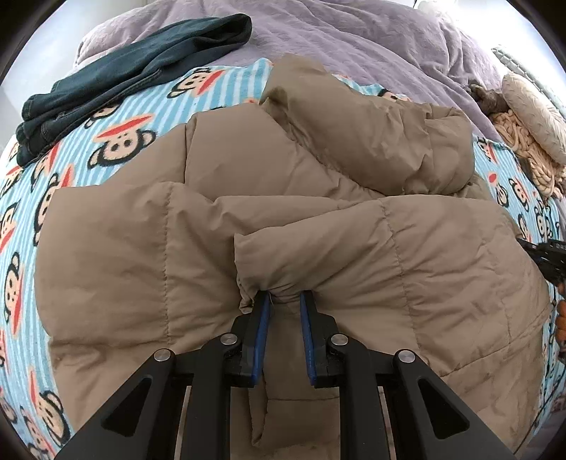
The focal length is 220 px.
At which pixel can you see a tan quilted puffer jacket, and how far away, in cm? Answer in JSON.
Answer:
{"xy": [318, 219], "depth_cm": 10.5}

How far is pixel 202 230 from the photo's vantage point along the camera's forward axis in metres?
0.11

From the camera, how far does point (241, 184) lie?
0.375 feet

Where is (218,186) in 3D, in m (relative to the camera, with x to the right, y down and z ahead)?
(-0.036, -0.030, 0.113)

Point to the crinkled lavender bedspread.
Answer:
[354, 39]

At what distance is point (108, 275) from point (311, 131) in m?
0.15

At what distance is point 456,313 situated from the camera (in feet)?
0.32

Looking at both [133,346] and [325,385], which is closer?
[325,385]

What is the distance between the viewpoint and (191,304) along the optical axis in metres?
0.10

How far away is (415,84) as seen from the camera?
326mm

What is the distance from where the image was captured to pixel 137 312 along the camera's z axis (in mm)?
92

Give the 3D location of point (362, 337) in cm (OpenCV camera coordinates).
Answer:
(4.0, 4.9, 10.1)

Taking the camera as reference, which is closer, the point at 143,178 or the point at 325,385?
the point at 325,385

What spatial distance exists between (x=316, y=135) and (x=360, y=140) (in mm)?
30

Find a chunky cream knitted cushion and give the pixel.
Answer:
[527, 120]

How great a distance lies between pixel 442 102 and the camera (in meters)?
0.33

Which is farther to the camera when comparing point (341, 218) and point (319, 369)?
point (341, 218)

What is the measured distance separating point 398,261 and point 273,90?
5.86 inches

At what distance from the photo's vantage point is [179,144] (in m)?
0.11

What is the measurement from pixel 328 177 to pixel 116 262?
0.433 ft

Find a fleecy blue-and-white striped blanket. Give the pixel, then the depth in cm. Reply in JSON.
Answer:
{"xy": [117, 134], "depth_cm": 15.9}

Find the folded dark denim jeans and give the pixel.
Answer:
(124, 81)
